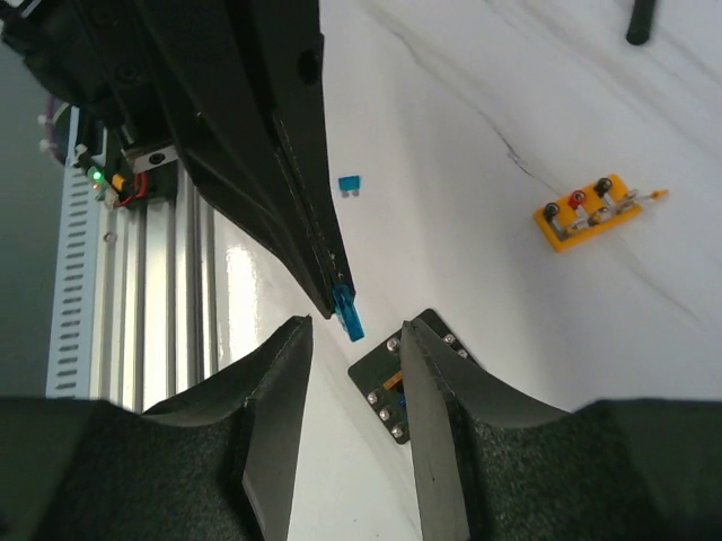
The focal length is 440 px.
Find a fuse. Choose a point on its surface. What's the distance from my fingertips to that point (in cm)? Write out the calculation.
Where the fingertips would meet: at (347, 327), depth ≈ 14.9 cm
Fuse: at (349, 313), depth ≈ 14.9 cm
Ahead = object depth - fingertip depth = 14.9 - 14.9 = 0.0 cm
Right of the fingertips ≈ 0.1 cm
Down from the fingertips ≈ -0.4 cm
Straight-line distance = √(ahead² + right² + down²) = √(0.0² + 0.1² + (-0.4)²) = 0.4 cm
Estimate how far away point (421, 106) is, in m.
0.418
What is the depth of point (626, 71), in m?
0.402
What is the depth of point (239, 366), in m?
0.097
